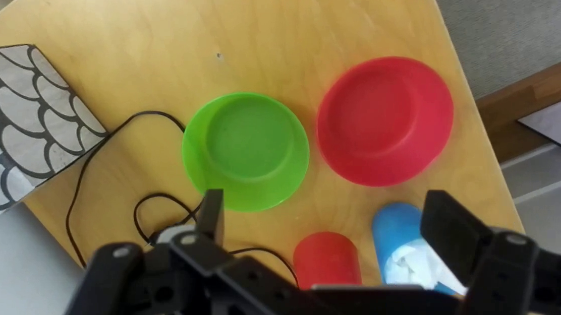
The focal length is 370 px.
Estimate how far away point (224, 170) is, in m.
0.40
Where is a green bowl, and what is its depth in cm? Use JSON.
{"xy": [245, 151], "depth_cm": 39.0}
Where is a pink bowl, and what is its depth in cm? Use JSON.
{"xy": [383, 122], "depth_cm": 37.0}
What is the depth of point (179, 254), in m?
0.11
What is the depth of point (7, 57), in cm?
32.1
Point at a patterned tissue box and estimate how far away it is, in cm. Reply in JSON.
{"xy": [16, 111], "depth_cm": 29.8}
